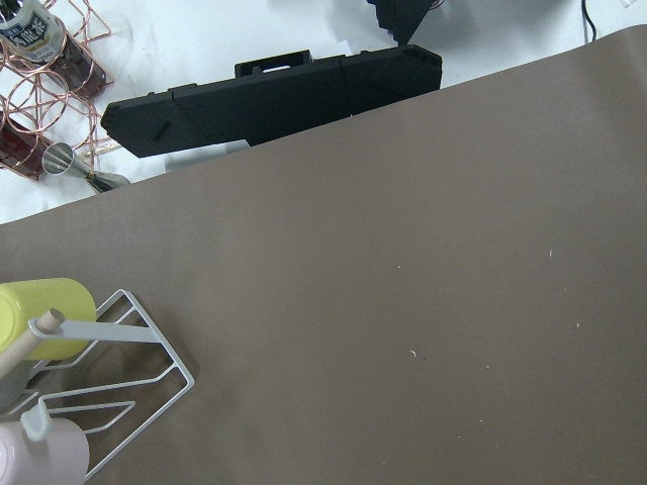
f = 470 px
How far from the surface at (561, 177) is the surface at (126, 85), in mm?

598 mm

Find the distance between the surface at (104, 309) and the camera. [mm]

507 mm

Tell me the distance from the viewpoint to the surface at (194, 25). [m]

0.700 m

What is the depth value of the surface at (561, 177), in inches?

18.5 in

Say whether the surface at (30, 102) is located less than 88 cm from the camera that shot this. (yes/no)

Yes

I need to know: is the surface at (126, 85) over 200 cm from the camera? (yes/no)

No

